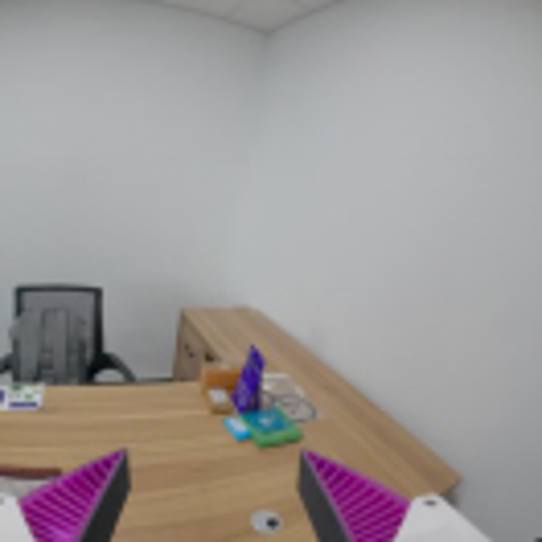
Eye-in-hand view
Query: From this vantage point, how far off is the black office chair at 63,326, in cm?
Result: 126.6
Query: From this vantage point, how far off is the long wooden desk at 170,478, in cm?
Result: 68.2
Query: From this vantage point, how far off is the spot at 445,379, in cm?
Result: 107.4
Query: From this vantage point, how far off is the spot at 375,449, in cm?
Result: 96.2
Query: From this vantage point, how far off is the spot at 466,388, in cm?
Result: 100.0
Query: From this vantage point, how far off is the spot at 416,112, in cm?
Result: 120.8
